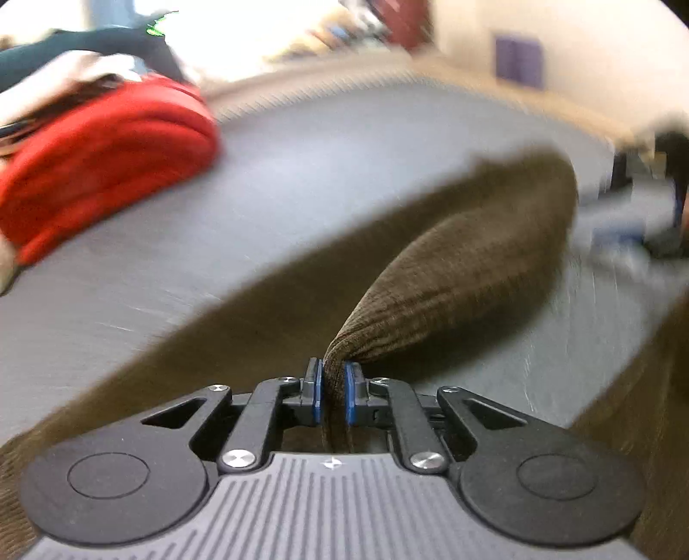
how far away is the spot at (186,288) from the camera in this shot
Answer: 0.328 m
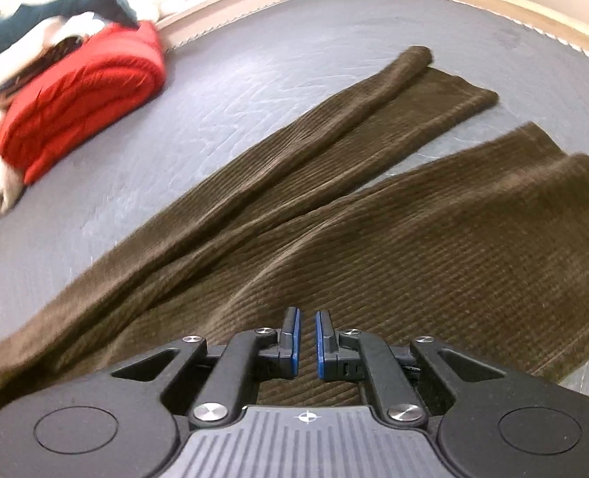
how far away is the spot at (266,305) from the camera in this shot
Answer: 0.267 m
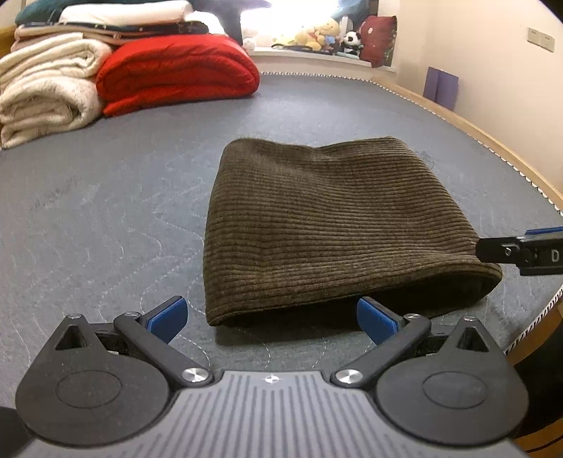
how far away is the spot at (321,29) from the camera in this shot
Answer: 1.358 m
